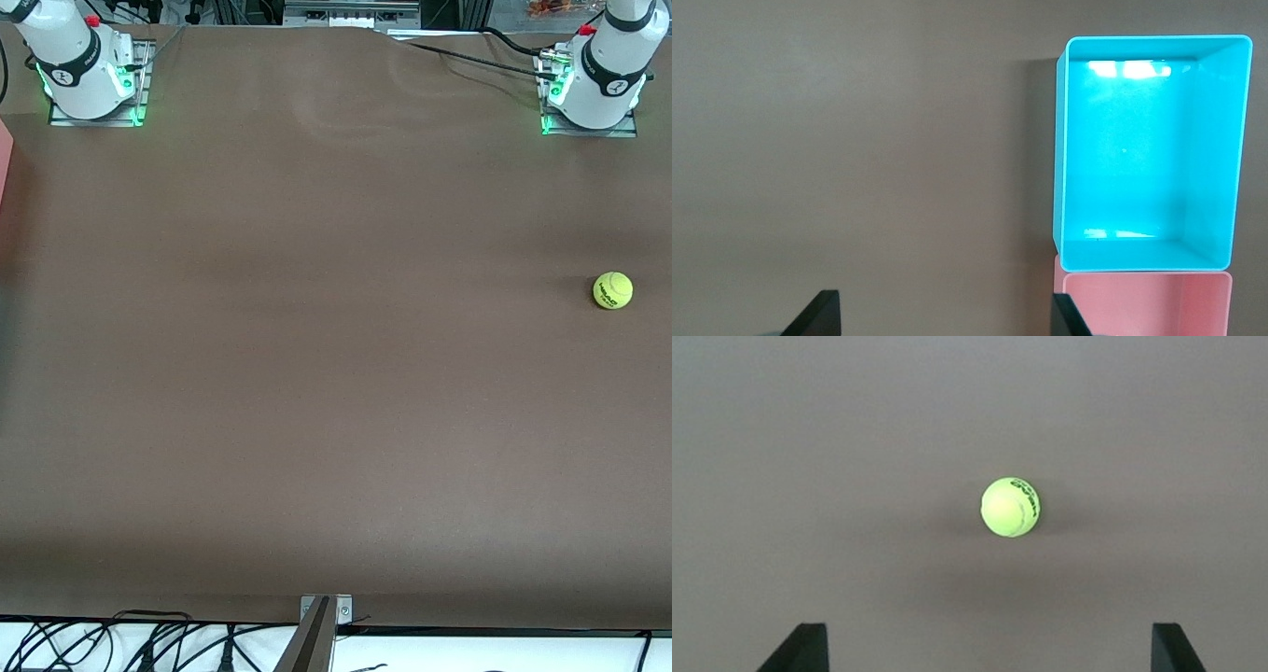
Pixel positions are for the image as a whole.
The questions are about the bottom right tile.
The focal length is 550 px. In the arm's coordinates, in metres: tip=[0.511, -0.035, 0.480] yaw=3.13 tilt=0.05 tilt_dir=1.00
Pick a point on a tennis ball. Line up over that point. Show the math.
Tennis ball: at (1009, 505)
Where the gripper would land: (1028, 424)
Error right in the image ≈ -0.020 m
Error up in the image ≈ -0.082 m
Image right, in the arm's axes = (cos(yaw), sin(yaw)) = (cos(3.13), sin(3.13)) = (-1.000, 0.012)
Image up, in the arm's axes = (-sin(yaw), cos(yaw)) = (-0.012, -1.000)
Move = error right × image right + error up × image up = -0.020 × (-1.000, 0.012) + (-0.082) × (-0.012, -1.000) = (0.021, 0.082) m
Target = tip + move = (0.511, -0.035) + (0.021, 0.082) = (0.532, 0.047) m
Distance to move = √(0.021² + 0.082²) = 0.085 m
Lined up before the move (within 0.02 m)? 0.085 ≥ 0.02, so no
